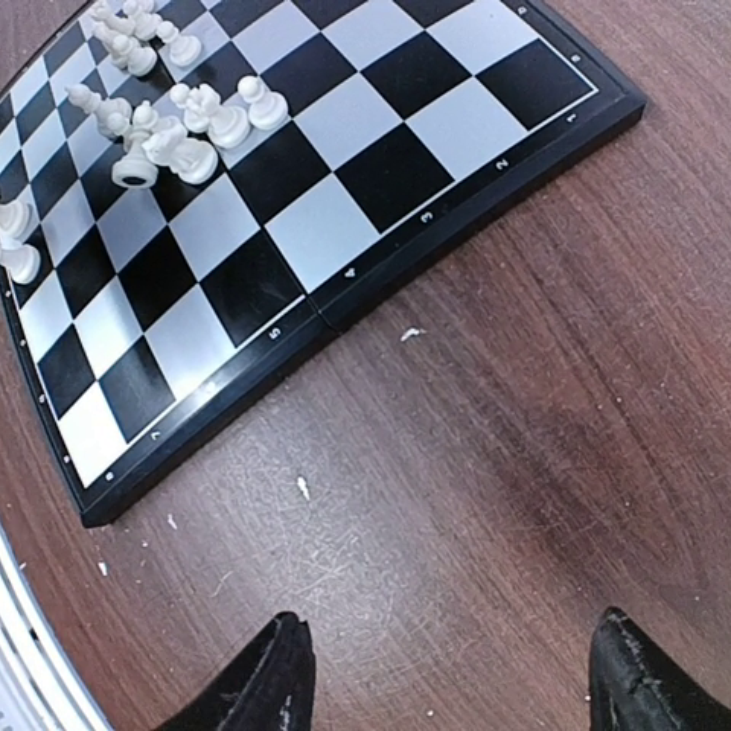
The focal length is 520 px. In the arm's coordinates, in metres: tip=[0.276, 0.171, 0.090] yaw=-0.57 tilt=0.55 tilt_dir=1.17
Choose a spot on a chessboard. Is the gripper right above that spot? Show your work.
Chessboard: pixel (177, 297)
Spot straight below the gripper: (474, 548)
Gap right in the image ≈ -0.107 m
Gap up in the image ≈ 0.092 m
Image right, in the arm's axes = (cos(yaw), sin(yaw)) = (cos(-0.57), sin(-0.57)) = (0.842, -0.540)
Image up, in the arm's axes = (-sin(yaw), cos(yaw)) = (0.540, 0.842)
Move = gap right × image right + gap up × image up = -0.107 × (0.842, -0.540) + 0.092 × (0.540, 0.842) = (-0.040, 0.135) m
Goal = tip + move = (0.276, 0.171) + (-0.040, 0.135) = (0.236, 0.306) m
Length of the move = √((-0.040)² + 0.135²) = 0.141 m
Lined up (within 0.02 m)? 0.141 ≥ 0.02, so no
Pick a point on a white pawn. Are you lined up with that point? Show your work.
White pawn: pixel (268, 105)
Spot straight below the gripper: (474, 548)
Gap right in the image ≈ -0.071 m
Gap up in the image ≈ 0.164 m
Image right, in the arm's axes = (cos(yaw), sin(yaw)) = (cos(-0.57), sin(-0.57)) = (0.842, -0.540)
Image up, in the arm's axes = (-sin(yaw), cos(yaw)) = (0.540, 0.842)
Move = gap right × image right + gap up × image up = -0.071 × (0.842, -0.540) + 0.164 × (0.540, 0.842) = (0.029, 0.176) m
Goal = tip + move = (0.276, 0.171) + (0.029, 0.176) = (0.305, 0.347) m
Length of the move = √(0.029² + 0.176²) = 0.178 m
Lined up (within 0.02 m)? 0.178 ≥ 0.02, so no
